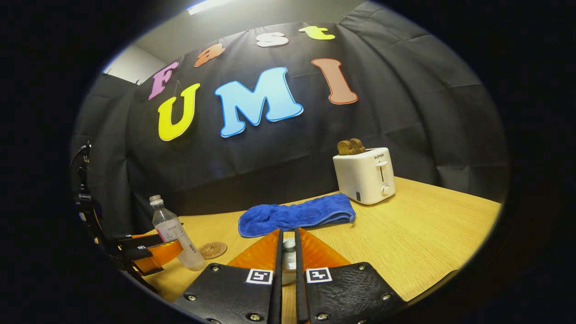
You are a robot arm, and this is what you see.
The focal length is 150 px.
The distance between the lens and the spot at (315, 101) is 59.4 centimeters.
The z-distance from the camera to the coaster at (213, 249) is 24.8 centimeters.
Looking through the camera, the spot at (197, 195) is about 59.4 centimeters away.
The actual distance between the spot at (411, 169) and the coaster at (213, 249) is close to 79.1 centimeters.
Depth comparison of the spot at (342, 174) and the spot at (356, 268): the farther is the spot at (342, 174).
